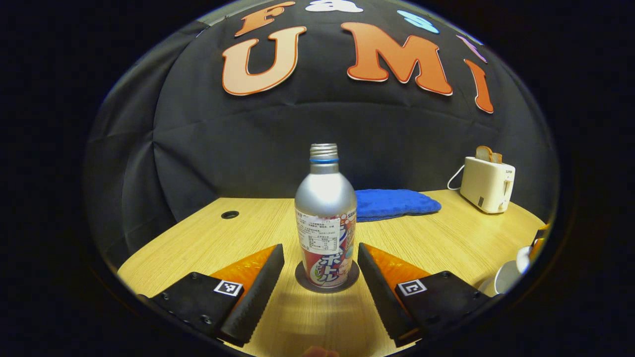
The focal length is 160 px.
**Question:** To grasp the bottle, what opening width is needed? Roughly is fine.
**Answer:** 50 millimeters

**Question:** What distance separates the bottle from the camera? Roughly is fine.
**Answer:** 118 millimeters

